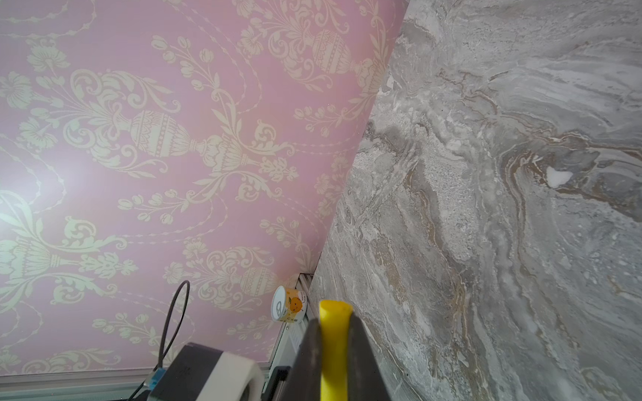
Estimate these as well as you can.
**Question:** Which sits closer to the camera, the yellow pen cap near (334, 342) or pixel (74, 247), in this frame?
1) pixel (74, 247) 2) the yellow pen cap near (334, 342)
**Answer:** 2)

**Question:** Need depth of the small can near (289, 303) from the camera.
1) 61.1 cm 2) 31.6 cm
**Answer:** 1)

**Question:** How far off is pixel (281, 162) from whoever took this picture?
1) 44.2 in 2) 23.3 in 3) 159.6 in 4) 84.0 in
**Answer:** 2)

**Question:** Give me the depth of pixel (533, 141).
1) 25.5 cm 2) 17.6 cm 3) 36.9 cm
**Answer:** 1)

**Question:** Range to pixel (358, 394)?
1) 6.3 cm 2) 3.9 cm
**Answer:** 1)

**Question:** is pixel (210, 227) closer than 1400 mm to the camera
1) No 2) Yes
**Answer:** 2)

